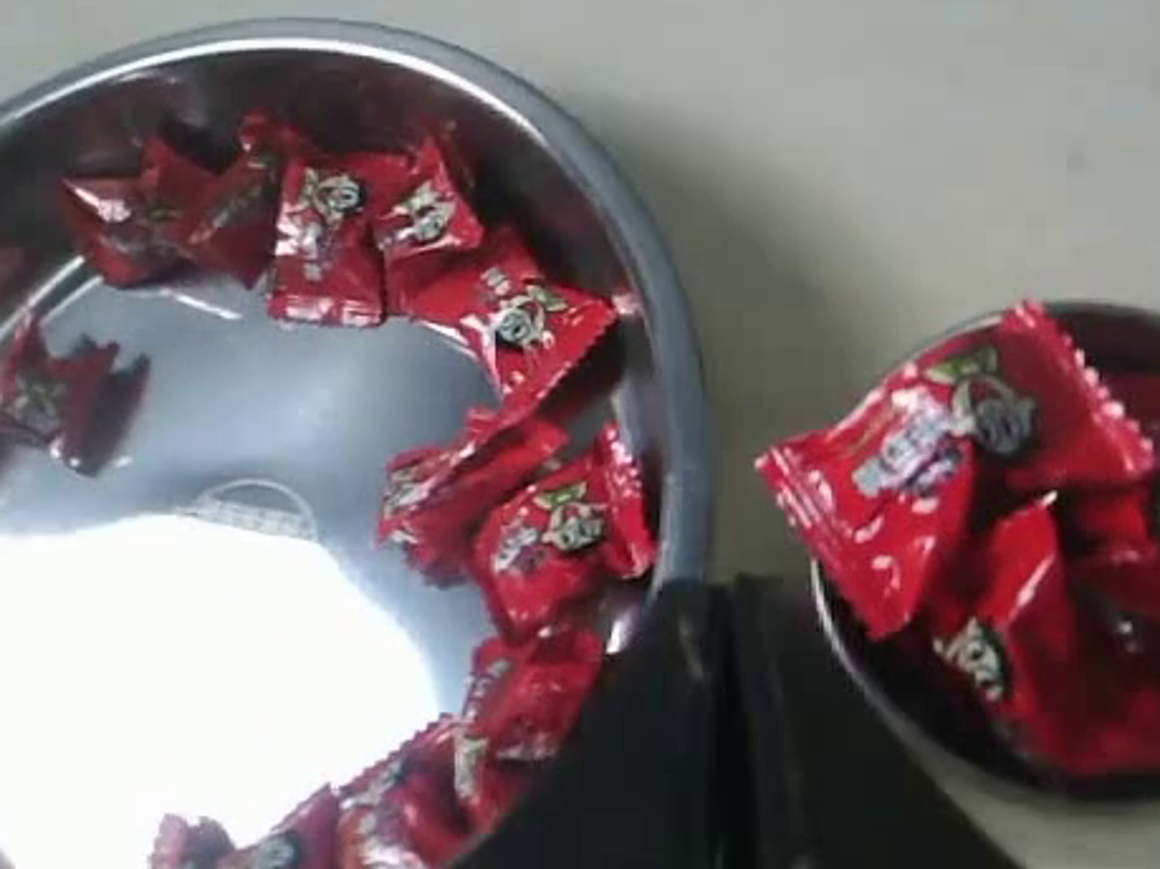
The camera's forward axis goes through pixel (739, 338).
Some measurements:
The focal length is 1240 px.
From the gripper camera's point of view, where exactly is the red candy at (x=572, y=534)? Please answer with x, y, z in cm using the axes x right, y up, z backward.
-3.1, -3.7, -23.3
